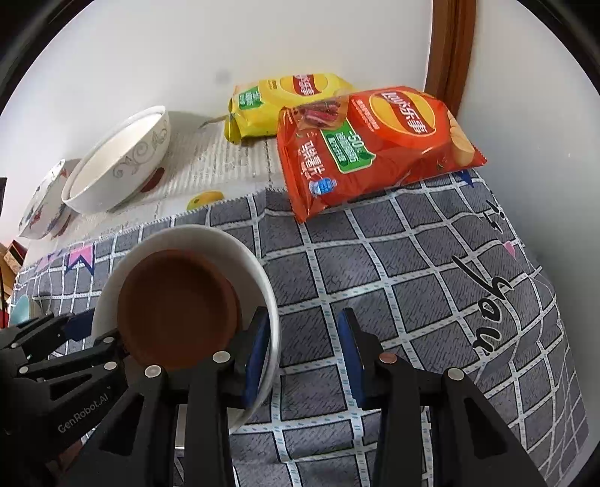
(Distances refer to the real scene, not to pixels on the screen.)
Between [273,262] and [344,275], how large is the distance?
0.051 metres

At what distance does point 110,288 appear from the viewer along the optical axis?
10.7 cm

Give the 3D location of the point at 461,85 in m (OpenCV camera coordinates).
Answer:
(0.276, -0.298, 0.250)

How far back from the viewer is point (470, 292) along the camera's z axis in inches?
5.36

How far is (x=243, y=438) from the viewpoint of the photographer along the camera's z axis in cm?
10.0

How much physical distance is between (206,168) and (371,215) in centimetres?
19.2

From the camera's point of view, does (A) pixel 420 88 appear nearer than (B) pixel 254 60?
No

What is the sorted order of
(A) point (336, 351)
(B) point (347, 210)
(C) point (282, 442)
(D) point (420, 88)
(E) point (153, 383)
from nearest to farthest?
(E) point (153, 383) < (C) point (282, 442) < (A) point (336, 351) < (B) point (347, 210) < (D) point (420, 88)

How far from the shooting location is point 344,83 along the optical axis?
0.779 ft

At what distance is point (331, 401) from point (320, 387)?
0.012 meters

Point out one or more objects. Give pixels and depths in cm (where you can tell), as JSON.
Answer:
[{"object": "red chip bag", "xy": [375, 146], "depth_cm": 15.6}, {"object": "blue-patterned bowl", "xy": [45, 206]}, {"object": "white bowl", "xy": [259, 270], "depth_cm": 10.3}, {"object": "yellow chip bag", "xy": [285, 101], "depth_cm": 22.2}, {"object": "brown dish", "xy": [176, 300], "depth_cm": 11.2}]

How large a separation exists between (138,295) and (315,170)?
14.1cm

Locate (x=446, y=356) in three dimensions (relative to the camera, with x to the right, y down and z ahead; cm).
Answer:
(8.7, 6.1, 11.2)

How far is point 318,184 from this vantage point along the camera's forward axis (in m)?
0.157

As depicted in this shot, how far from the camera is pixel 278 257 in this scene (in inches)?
6.47

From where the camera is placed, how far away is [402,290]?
145mm

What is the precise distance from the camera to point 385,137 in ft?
0.519

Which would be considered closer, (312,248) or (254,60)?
(312,248)
